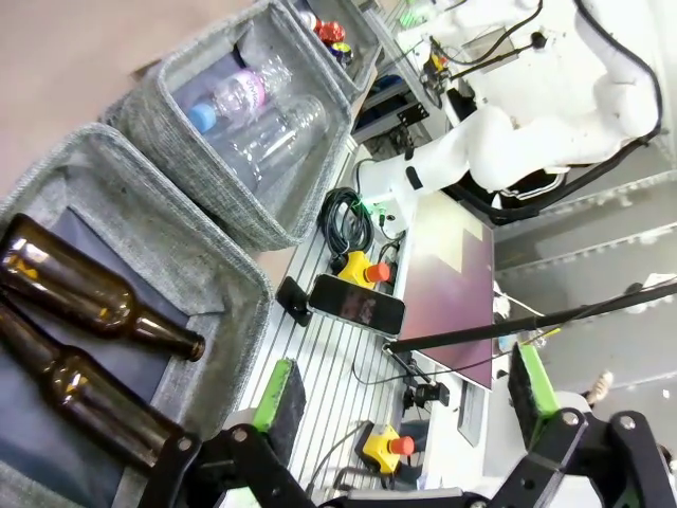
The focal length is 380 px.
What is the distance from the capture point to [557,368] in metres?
2.25

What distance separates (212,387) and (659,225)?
343.6 cm

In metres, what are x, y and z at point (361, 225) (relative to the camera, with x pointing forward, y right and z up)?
(0.868, 0.051, 0.077)

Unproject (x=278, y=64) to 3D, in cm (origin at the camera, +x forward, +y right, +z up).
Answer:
(49.0, -8.5, 27.6)

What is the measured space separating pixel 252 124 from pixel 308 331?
1.258 ft

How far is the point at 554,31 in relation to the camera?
70.57 inches

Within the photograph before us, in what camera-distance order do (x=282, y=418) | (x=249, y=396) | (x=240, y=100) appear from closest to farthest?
1. (x=282, y=418)
2. (x=240, y=100)
3. (x=249, y=396)

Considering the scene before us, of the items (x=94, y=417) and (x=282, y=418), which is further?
(x=94, y=417)

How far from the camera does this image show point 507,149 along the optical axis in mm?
698

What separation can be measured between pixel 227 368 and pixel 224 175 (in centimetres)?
16.6

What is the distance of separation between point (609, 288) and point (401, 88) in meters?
2.17

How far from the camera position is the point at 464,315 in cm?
96.7

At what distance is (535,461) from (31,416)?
31.8cm

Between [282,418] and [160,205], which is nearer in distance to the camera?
[282,418]

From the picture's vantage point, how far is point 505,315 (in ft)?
4.46

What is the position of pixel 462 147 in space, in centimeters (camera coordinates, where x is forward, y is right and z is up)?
(77.9, 26.9, 24.3)

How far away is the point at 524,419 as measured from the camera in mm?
105

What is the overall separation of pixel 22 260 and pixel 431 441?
2.582ft

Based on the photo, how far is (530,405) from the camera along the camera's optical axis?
0.10m

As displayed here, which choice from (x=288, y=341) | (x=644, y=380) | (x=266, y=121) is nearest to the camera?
(x=266, y=121)

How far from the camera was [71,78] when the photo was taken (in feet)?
0.94

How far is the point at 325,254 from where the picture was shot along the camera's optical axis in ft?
2.56

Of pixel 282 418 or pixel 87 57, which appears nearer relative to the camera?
pixel 282 418
